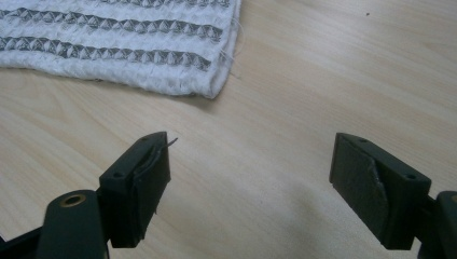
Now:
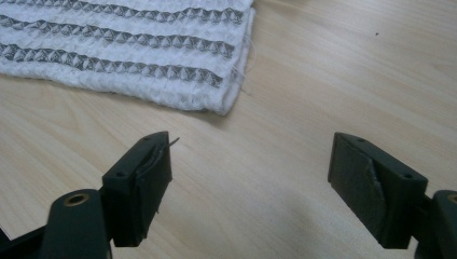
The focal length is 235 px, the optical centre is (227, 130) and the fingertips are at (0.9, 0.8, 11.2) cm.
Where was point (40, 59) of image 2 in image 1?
[22, 48]
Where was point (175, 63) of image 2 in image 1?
[161, 48]
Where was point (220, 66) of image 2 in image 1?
[208, 50]
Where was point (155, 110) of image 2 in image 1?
[143, 96]
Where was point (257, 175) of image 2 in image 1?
[247, 157]
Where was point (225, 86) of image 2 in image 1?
[214, 70]
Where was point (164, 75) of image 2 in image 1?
[151, 60]
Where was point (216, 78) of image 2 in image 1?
[204, 61]
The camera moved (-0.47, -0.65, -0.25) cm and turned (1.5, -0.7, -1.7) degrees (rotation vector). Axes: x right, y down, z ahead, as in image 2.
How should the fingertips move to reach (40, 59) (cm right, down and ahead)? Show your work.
In image 1: (22, 48)
Lens distortion: small, but there's too little parallax to triangulate reliably
Depth by eye ~ 18.1 cm
Right of the camera ~ -14.6 cm
Down from the camera ~ -5.5 cm
From the fingertips = (right, down, depth) - fingertips = (-14.6, -5.5, 18.1) - (0.9, 0.8, 11.2) = (-15.5, -6.3, 6.9) cm
If I closed now, would that point be between the fingertips? no
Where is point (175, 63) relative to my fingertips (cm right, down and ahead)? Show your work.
In image 1: (161, 48)
Lens distortion: small
Corrected for the turn = (161, 48) rotated by (-1.5, 0.7, 1.7) degrees = (167, 53)
Disparity in y = 53 - 63 = -10 px
Pixels from centre = 53 - 130 = -77 px
Depth = (focal length * move down - pixels from centre * move ahead) / disparity = (235 * (-0.65) - (-77) * (-0.25)) / (-10) = (-152.75 - 19.25) / (-10) = -172 / (-10) = 17.2 cm
Right of the camera = (x - centre x) * depth / focal length = (175 - 227) * 17.2 / 235 = -3.8 cm
Down from the camera = (y - centre y) * depth / focal length = (63 - 130) * 17.2 / 235 = -4.9 cm
From the fingertips = (right, down, depth) - fingertips = (-3.8, -4.9, 17.2) - (0.9, 0.8, 11.2) = (-4.7, -5.7, 6.0) cm
If I closed now, would that point be between the fingertips? no
